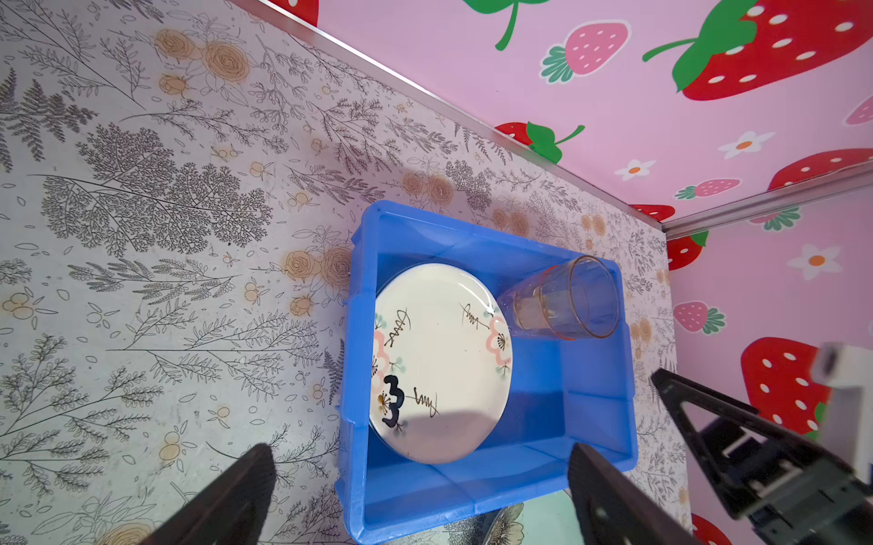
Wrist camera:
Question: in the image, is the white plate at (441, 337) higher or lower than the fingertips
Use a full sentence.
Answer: In the image, the white plate at (441, 337) appears higher than the fingertips.

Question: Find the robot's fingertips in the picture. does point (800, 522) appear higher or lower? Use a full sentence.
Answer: In the picture, point (800, 522) appears lower than the robot's fingertips.

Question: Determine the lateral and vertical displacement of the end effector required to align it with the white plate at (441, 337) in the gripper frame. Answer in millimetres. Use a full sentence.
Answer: To line the gripper up with the white plate at (441, 337) in its own frame, it should move 23 mm to the right and 118 mm down.

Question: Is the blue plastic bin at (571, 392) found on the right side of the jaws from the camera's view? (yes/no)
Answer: Yes.

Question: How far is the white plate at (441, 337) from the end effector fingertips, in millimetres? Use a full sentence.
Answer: The white plate at (441, 337) is located 256 mm from the end effector's fingertips.

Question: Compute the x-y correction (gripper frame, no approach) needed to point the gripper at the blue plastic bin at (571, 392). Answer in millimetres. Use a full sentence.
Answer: To line the gripper up with the blue plastic bin at (571, 392) in its own frame, it should move 223 mm to the right and 247 mm down.

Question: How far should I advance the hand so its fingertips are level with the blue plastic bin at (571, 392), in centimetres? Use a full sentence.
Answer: The blue plastic bin at (571, 392) lies ahead of the gripper tips, along the gripper axis, by 27.5 cm.

